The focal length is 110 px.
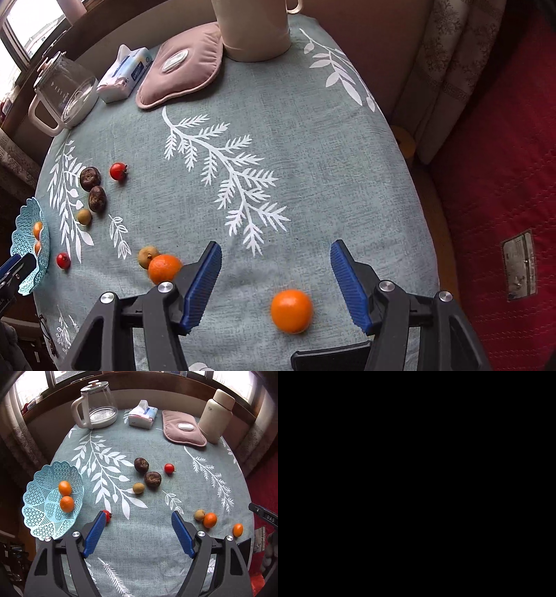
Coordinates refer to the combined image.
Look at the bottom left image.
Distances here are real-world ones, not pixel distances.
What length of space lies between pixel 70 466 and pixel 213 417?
0.521 m

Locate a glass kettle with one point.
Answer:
[99, 405]

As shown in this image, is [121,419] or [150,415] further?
[121,419]

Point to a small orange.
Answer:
(237, 529)

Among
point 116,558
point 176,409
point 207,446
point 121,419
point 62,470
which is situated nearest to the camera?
point 116,558

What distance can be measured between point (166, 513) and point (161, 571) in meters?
0.140

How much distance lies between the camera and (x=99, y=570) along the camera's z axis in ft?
0.571

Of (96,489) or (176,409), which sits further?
(176,409)

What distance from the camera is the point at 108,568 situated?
0.591ft

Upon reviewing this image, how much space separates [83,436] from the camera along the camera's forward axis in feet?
1.159

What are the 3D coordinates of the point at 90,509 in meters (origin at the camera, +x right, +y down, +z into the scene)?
(-0.116, 0.061, 0.239)

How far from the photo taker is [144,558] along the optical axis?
0.192 m

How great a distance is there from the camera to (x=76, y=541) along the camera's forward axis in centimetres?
6.4

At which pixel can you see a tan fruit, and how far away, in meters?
(199, 514), 0.216 meters

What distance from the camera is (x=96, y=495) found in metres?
0.256

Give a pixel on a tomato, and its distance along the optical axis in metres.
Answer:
(108, 515), 0.219 metres

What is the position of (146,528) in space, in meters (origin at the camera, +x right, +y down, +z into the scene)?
(0.018, 0.096, 0.222)

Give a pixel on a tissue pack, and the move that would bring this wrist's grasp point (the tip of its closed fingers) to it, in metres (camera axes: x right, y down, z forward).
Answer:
[143,416], offset (0.021, -0.286, 0.207)

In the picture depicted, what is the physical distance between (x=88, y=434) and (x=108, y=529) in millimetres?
358

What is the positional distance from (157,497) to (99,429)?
13.86 inches

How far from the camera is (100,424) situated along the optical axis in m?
0.365

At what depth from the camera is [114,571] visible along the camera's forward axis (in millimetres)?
177

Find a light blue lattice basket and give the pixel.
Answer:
(43, 524)
